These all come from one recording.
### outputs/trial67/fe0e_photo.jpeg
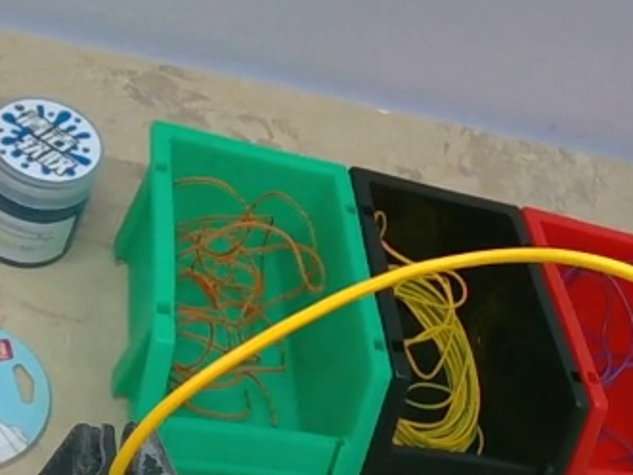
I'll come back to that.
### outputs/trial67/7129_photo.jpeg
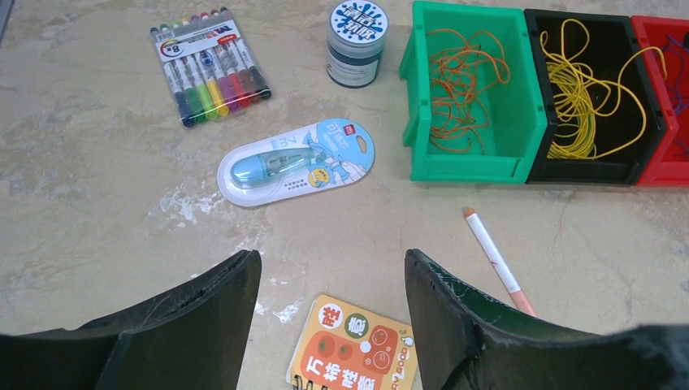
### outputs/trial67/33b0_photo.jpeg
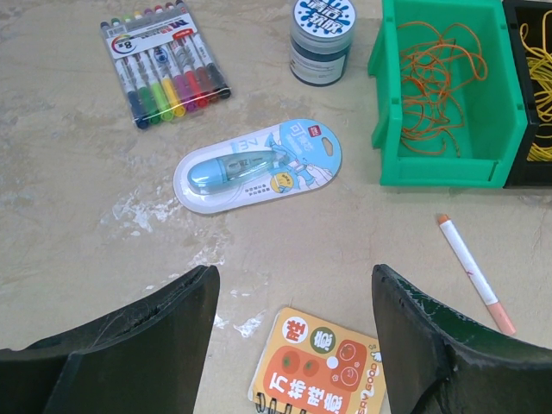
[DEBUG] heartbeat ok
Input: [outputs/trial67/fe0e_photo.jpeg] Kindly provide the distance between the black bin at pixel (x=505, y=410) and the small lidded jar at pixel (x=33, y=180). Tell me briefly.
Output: About 11.9 inches.
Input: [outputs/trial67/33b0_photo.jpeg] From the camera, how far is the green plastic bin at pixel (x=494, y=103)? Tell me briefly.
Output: I'd say 13.2 inches.
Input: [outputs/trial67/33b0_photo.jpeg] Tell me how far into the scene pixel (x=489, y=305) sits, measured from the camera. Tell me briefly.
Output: It's roughly 12.7 inches from the lens.
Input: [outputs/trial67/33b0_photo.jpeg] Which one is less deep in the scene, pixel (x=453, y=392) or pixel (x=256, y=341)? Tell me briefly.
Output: Pixel (x=453, y=392) sits closer.
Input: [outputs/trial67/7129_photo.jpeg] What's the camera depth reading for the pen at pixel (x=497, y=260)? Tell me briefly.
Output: Close to 13.9 inches.
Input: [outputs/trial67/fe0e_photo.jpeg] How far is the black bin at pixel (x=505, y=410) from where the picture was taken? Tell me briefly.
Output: Somewhere near 19.9 inches.
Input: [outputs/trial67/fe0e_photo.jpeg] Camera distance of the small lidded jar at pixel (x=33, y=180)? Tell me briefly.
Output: Roughly 15.5 inches.
